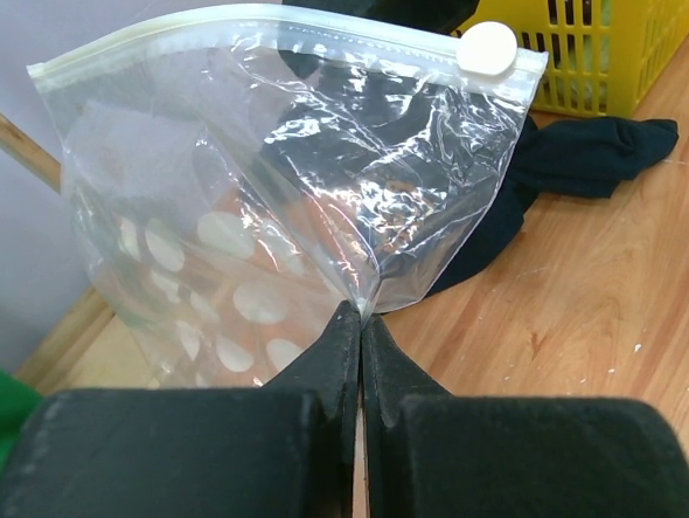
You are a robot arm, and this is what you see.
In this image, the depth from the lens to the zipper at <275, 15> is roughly 0.14 meters.
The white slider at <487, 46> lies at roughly 0.12 meters from the camera.
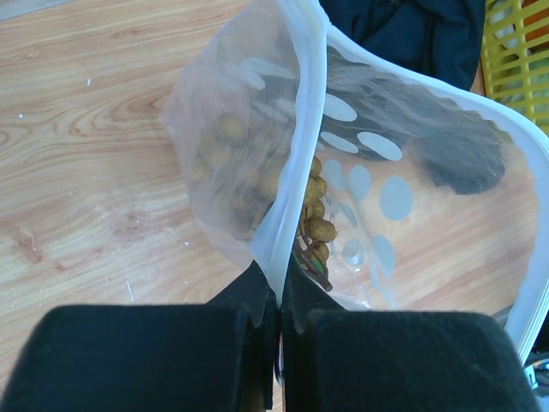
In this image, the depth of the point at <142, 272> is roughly 0.33 meters.
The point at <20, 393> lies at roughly 0.03 meters from the camera.
